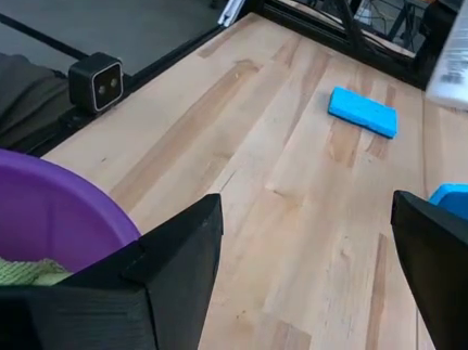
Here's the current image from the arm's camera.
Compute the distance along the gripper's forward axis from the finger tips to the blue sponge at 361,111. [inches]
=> Approximately 16.2 inches.
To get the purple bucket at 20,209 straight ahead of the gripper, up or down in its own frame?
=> For pointing at the purple bucket at 20,209, the required vertical shift in gripper coordinates is down.
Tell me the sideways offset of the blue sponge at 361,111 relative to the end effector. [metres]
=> Should be 0.106 metres to the right.
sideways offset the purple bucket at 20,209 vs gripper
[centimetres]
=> For the purple bucket at 20,209: 12.6 centimetres to the left.
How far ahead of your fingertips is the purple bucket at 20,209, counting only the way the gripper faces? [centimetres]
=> 4.0 centimetres ahead.
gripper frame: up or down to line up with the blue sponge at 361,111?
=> In gripper coordinates, the vertical direction toward the blue sponge at 361,111 is down.
